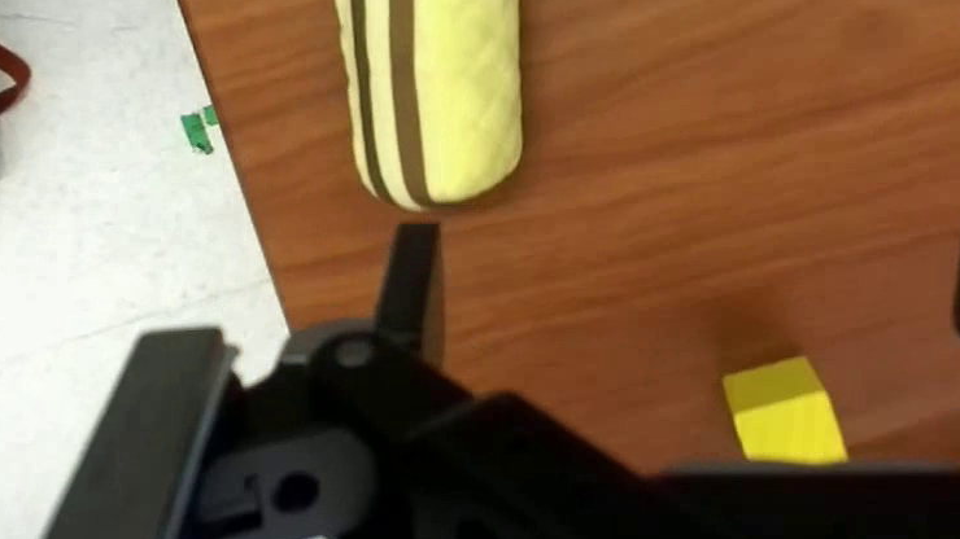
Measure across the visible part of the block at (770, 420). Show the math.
True size ≈ 3.2 cm
Edge pixels: (735, 430), (831, 404)
Apparent size = √((831 - 735)² + (430 - 404)²) = 99 px
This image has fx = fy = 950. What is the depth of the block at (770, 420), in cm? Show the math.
Depth = focal length · true size / apparent size = 950 · 3.2 / 99 = 30.7 cm
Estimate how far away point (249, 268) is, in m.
1.132
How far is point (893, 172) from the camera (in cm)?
31.7
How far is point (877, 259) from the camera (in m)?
0.320
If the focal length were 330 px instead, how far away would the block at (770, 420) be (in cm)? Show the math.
Depth = focal length · true size / apparent size = 330 · 3.2 / 99 = 10.7 cm
